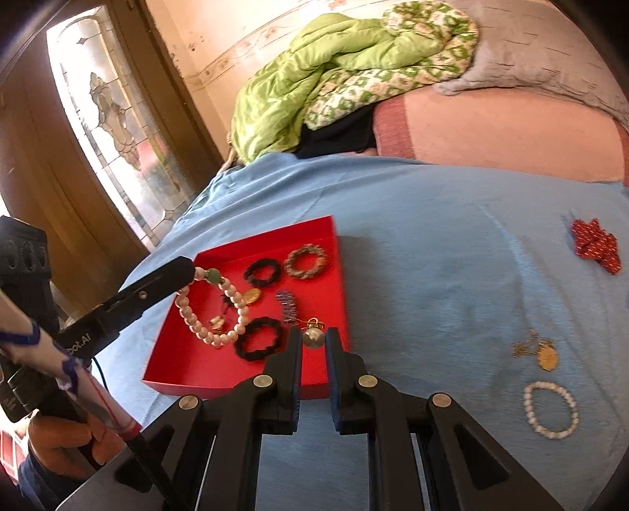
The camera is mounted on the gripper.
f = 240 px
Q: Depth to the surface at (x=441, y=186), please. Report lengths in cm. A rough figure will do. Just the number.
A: 37
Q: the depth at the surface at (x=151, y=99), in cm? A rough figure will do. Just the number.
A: 71
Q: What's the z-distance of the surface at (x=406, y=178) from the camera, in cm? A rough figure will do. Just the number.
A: 43
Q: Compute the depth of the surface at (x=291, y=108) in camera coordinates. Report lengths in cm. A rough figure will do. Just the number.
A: 56
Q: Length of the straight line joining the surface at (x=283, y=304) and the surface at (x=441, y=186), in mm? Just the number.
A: 339
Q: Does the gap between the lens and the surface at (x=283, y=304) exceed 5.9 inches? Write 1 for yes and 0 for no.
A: 1
